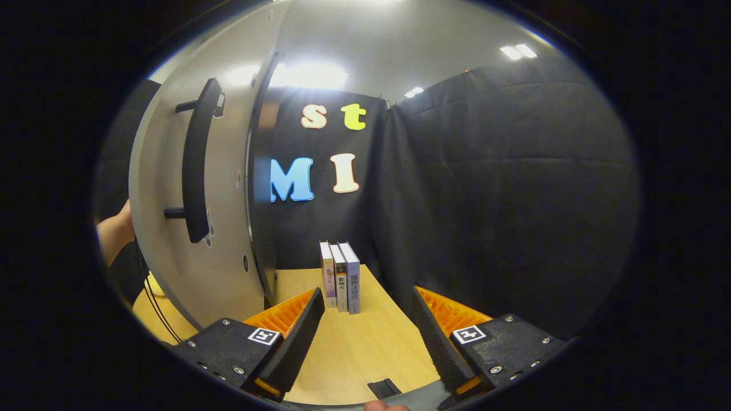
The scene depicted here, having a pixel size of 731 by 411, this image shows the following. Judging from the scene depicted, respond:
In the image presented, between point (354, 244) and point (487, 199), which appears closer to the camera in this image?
point (487, 199)

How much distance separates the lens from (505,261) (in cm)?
55.3

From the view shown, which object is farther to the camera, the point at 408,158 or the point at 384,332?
the point at 408,158

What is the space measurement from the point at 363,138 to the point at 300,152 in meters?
0.443

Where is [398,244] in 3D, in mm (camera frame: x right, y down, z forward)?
(176, 208, 952)

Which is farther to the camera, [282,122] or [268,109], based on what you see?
[282,122]

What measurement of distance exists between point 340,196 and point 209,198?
89.4 cm

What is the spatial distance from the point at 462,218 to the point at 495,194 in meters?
0.201

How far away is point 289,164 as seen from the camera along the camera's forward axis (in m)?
0.975

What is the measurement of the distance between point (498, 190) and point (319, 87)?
146.6cm

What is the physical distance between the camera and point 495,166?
1.970 feet

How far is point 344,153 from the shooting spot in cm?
110.7

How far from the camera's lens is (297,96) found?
3.397ft

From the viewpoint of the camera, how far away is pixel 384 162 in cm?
113.0

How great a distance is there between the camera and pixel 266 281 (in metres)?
0.411

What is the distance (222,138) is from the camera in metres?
0.186

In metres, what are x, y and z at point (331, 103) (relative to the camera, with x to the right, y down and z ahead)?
(-0.260, -0.905, 1.130)

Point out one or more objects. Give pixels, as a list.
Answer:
- cabinet door [171, 171]
- wooden table [354, 353]
